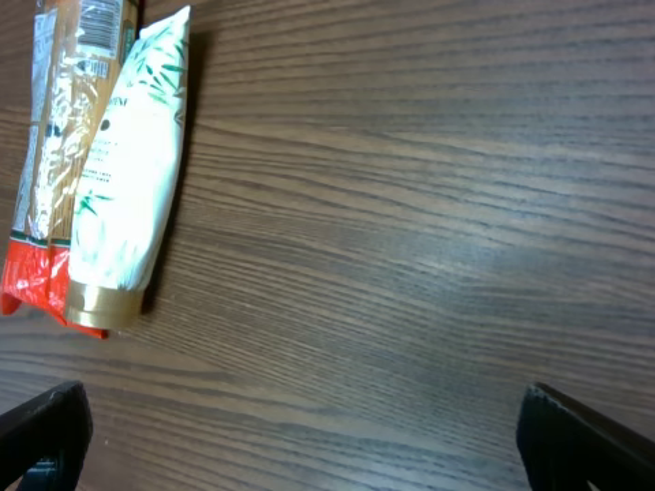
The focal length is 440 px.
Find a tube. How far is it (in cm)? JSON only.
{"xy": [124, 191], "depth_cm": 28.4}
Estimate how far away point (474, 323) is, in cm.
23.1
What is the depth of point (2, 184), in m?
0.388
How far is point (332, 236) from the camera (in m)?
0.264
